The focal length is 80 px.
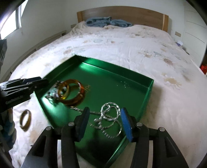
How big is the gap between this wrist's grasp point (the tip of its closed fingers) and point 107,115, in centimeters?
3.3

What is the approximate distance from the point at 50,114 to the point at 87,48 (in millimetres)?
395

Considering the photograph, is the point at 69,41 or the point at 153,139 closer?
the point at 153,139

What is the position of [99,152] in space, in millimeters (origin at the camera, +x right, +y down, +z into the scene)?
(-11, 114, 109)

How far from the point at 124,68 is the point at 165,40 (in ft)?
3.073

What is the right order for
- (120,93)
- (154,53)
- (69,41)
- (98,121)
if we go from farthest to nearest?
(69,41) → (154,53) → (120,93) → (98,121)

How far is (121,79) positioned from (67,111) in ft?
0.548

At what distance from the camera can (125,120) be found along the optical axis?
0.094m

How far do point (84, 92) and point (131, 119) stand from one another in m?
0.146

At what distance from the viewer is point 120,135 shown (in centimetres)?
12.8

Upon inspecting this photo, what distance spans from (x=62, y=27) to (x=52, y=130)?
2235 mm

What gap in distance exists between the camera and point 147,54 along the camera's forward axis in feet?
1.079

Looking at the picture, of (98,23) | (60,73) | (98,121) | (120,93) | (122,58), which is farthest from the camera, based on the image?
(98,23)

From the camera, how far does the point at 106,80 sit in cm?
22.8

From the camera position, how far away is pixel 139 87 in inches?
7.94

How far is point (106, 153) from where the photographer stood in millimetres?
106

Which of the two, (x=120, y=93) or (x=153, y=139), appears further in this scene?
(x=120, y=93)

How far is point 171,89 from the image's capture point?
0.178 m

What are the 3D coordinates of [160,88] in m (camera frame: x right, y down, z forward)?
(0.155, 0.000, 0.187)

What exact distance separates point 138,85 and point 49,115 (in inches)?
9.86

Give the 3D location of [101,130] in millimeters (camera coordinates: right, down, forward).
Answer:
(-7, 81, 137)

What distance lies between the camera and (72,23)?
1313 millimetres

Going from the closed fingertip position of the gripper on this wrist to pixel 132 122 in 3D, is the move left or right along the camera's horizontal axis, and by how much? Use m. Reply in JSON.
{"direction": "right", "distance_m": 0.029}

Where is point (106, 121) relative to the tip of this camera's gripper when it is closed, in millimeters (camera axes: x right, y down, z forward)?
(1, 29, 19)

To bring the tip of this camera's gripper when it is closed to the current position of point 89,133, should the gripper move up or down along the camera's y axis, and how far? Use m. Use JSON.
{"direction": "down", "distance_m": 0.050}

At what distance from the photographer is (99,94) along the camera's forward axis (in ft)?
0.644
